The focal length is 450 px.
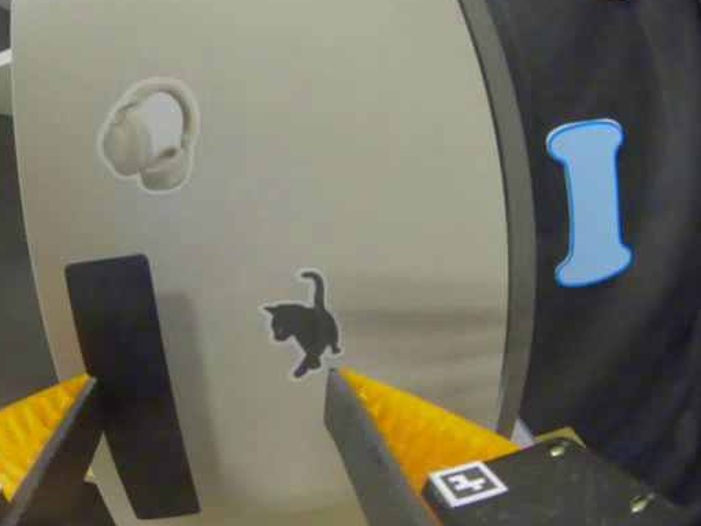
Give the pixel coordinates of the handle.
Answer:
[130,389]

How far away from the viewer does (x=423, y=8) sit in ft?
0.717

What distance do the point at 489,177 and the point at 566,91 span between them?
0.541m

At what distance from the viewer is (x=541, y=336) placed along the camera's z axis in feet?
2.383

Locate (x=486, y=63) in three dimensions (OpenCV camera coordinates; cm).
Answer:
(9.3, -12.8, 23.6)

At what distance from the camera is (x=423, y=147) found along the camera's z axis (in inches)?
8.90

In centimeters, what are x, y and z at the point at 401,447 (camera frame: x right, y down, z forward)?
(1.8, 5.8, 11.4)

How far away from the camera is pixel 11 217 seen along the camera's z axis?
1.394ft

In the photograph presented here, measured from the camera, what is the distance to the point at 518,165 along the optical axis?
0.824 ft

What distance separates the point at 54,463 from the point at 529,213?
270 millimetres

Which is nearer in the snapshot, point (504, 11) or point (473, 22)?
point (473, 22)

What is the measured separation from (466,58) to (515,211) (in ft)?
0.346

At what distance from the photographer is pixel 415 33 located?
218mm

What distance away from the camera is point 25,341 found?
438 millimetres

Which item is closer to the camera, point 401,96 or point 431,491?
point 431,491

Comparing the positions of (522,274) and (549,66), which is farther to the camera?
(549,66)

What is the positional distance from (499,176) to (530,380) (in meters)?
0.641

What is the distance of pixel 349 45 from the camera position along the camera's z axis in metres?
0.202
